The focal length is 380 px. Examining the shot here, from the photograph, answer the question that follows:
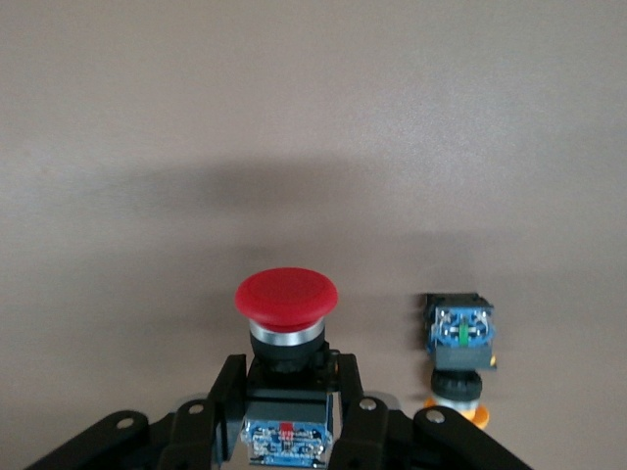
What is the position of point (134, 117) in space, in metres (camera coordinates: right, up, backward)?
(-0.114, 0.075, -0.236)

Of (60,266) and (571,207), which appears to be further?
(60,266)

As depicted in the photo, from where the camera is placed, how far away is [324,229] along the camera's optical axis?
0.787 ft

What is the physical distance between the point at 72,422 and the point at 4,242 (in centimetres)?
14.2

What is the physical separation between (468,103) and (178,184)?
184 mm

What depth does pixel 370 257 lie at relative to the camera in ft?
0.791

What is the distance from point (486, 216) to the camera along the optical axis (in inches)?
9.09

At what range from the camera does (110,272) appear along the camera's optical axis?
0.257 metres

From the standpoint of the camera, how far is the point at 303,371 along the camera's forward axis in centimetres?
14.5

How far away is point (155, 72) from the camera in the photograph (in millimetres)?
230

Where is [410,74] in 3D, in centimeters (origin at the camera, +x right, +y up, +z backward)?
(5.5, 9.4, -21.9)

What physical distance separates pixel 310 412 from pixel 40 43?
0.265 m

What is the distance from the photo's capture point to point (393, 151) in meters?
0.228

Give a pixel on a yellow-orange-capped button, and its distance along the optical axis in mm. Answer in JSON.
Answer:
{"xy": [458, 357], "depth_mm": 218}

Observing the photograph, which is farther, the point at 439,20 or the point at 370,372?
the point at 370,372

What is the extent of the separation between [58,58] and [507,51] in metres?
0.269

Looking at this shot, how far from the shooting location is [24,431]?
287mm
